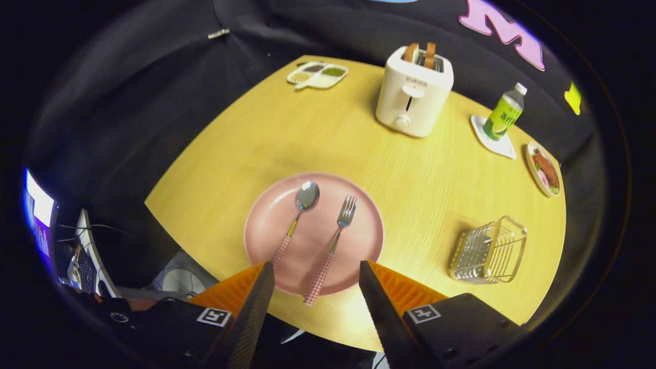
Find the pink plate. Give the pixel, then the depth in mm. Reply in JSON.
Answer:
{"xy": [264, 229], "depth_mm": 294}

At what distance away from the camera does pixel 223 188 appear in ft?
1.148

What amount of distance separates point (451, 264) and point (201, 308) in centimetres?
34.1

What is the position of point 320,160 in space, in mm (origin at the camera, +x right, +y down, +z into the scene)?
(-14, -53, 374)

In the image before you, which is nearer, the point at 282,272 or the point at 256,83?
the point at 282,272

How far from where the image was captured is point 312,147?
39.2 cm

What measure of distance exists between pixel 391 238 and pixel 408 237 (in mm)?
29

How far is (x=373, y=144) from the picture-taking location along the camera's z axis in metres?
0.392

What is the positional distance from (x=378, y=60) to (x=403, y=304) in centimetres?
79.6

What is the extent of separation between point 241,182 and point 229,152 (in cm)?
10.0

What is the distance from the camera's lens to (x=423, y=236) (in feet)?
0.947

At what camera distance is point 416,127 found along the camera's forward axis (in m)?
0.368

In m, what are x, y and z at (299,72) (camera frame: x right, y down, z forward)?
(-0.087, -0.420, 0.547)

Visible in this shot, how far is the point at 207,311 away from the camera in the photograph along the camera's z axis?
2.27 inches

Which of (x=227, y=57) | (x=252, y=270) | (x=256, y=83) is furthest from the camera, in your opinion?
(x=256, y=83)

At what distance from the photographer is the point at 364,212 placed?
306 mm

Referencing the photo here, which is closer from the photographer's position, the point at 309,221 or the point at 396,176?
the point at 309,221

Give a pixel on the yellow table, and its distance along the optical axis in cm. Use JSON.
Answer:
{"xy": [421, 193], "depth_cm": 32.9}

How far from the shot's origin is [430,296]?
8.0 centimetres
